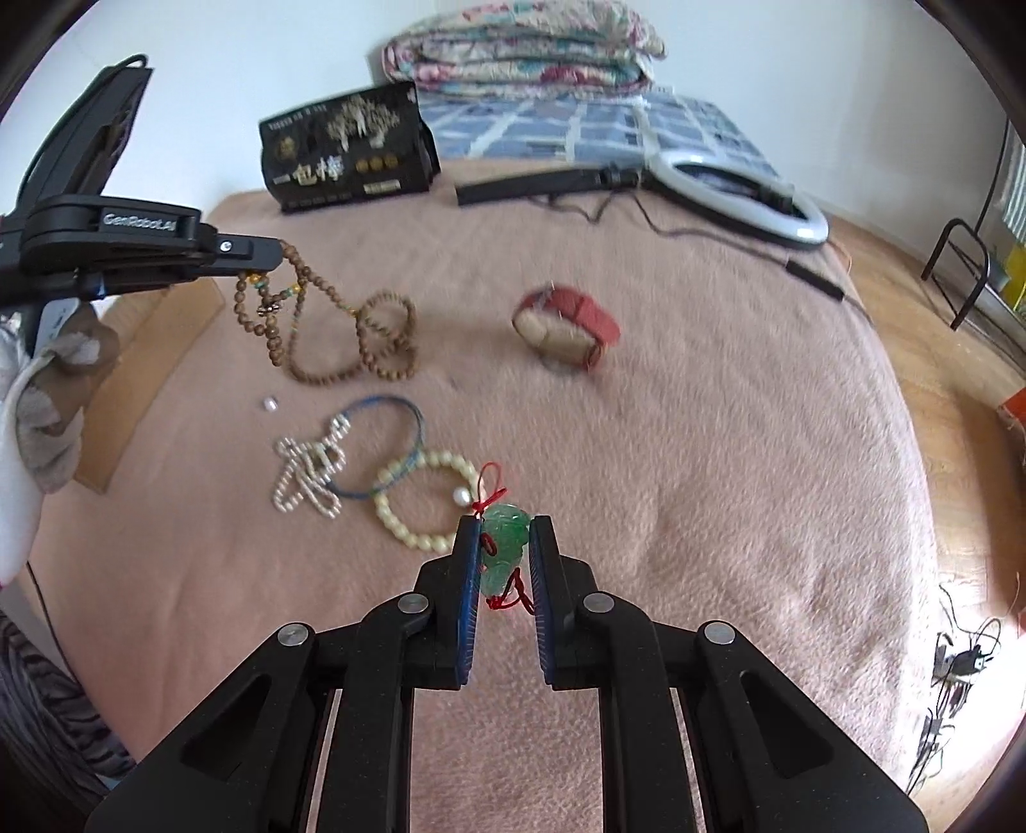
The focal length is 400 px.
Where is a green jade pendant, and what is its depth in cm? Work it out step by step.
Pixel: (504, 521)
Endpoints: (504, 591), (506, 503)
Size in pixels = √((506 - 504)² + (591 - 503)²) = 88 px
Actual size ≈ 2.9 cm
Depth = focal length × actual size / size in pixels = 400 × 2.9 / 88 = 13.2 cm
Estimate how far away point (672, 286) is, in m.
0.284
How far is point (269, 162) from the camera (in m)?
0.372
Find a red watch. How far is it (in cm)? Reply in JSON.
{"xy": [585, 328], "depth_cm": 20.2}
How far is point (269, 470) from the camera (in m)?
0.220
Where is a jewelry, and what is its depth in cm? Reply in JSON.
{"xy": [429, 458], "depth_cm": 21.4}
